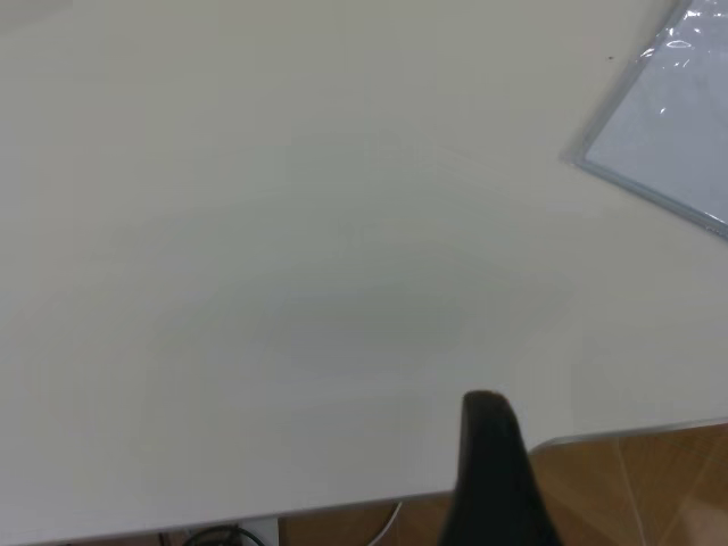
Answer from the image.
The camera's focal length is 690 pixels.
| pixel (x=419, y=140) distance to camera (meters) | 0.570 |
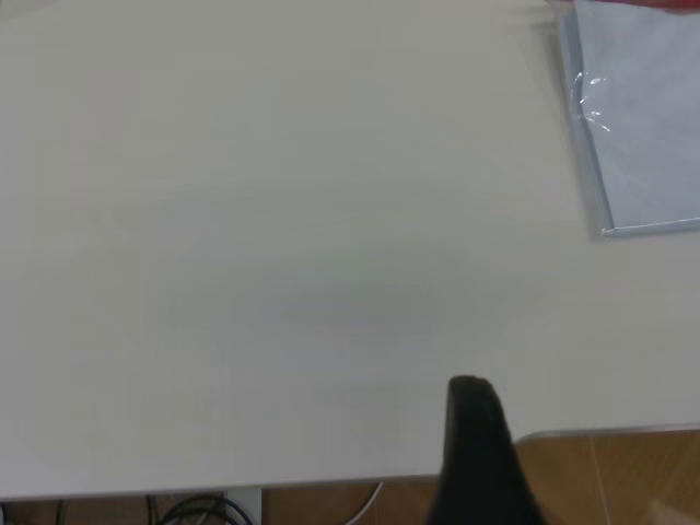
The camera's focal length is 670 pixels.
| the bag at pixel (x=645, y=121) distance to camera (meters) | 0.565 |
